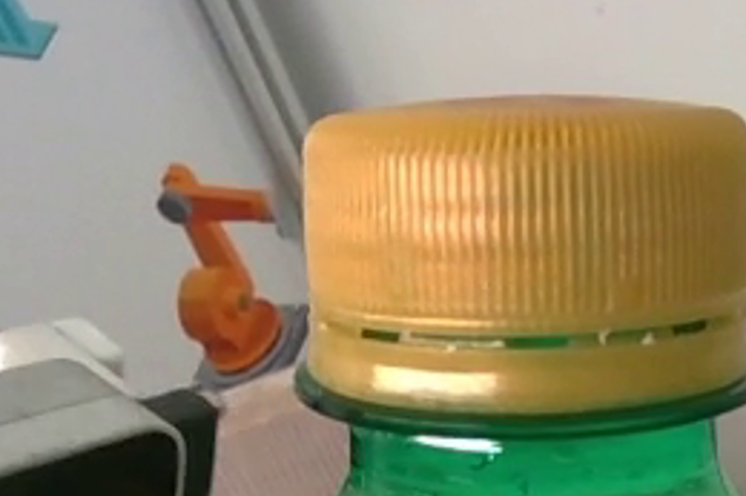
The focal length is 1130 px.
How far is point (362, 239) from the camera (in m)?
0.075
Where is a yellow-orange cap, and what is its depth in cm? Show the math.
Pixel: (532, 248)
Endpoints: (530, 97), (535, 419)
Size in the image = sqrt((535 - 530)^2 + (419 - 97)^2) = 322 px
True size: about 2.0 cm
Depth = focal length * true size / size in the image = 1130 * 2.0 / 322 = 7.0 cm
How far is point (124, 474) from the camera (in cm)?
14.7
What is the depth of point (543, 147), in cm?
7.0
